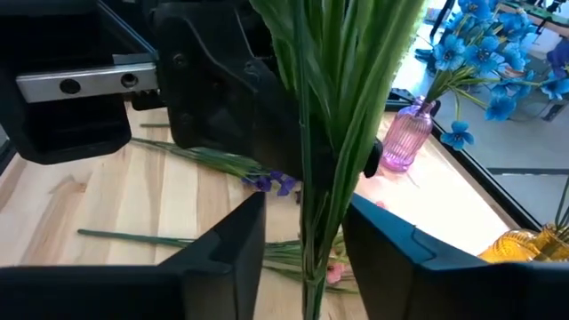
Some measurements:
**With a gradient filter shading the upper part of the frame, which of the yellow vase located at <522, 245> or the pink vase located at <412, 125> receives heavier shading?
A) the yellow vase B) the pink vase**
B) the pink vase

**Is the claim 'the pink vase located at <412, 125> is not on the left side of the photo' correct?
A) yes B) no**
A) yes

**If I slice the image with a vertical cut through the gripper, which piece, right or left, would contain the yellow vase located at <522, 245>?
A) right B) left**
A) right

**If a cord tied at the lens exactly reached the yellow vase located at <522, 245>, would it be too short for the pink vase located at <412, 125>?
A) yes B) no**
A) yes

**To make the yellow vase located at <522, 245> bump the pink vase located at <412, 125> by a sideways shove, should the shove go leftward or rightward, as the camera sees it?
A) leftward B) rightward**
A) leftward

